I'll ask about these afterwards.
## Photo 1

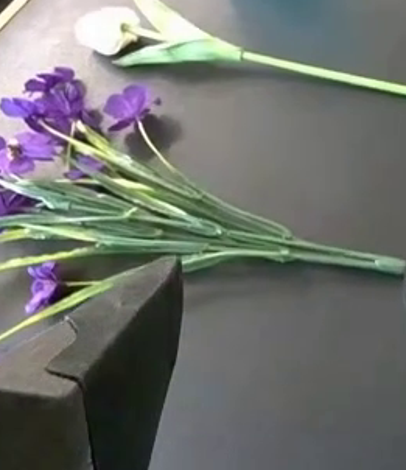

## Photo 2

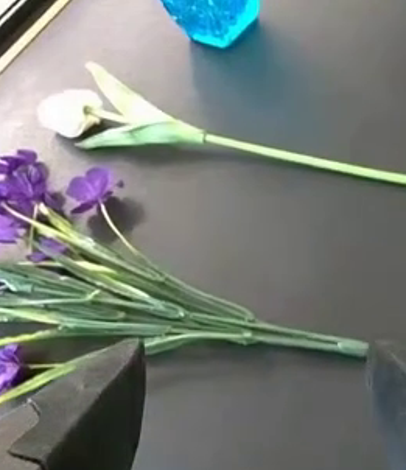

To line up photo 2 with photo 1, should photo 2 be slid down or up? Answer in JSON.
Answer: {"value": "up"}
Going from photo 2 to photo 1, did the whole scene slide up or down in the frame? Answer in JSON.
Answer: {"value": "up"}
